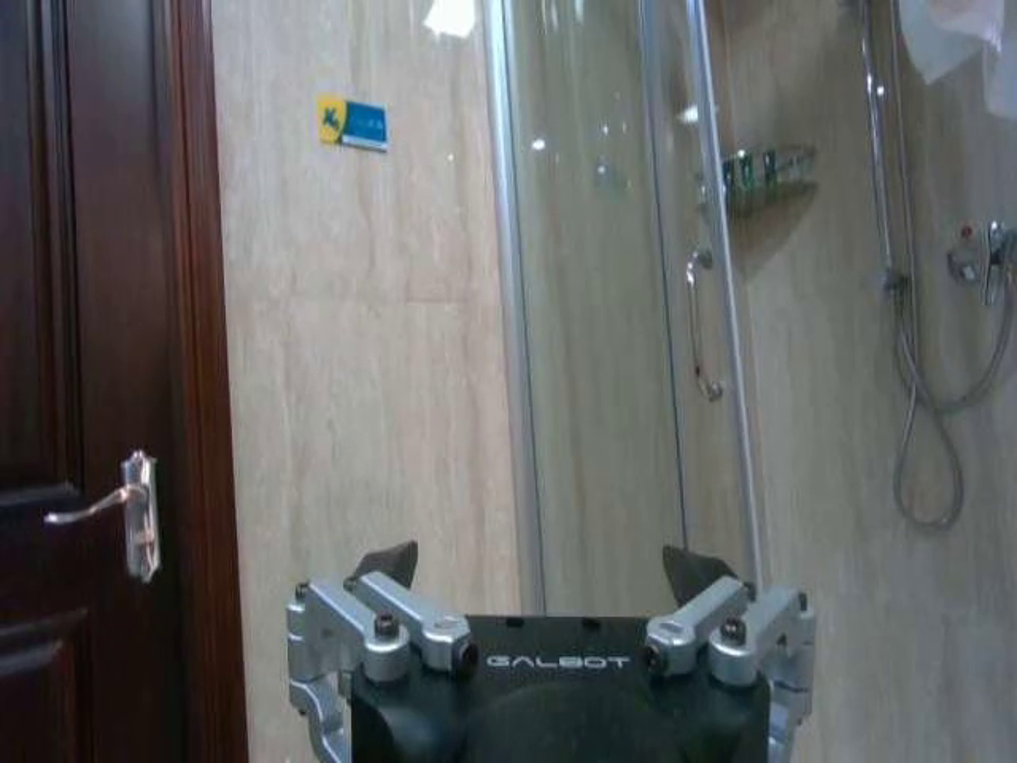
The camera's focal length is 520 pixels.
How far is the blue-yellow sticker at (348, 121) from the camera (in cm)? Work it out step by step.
Physical size: about 11.8 cm
Endpoints: (319, 118), (386, 127)
Size in the image = sqrt((386 - 319)^2 + (127 - 118)^2) = 68 px
Depth = focal length * physical size / size in the image = 520 * 11.8 / 68 = 90.2 cm
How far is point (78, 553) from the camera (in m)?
0.747
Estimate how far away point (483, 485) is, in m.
1.003
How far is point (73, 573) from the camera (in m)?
0.743
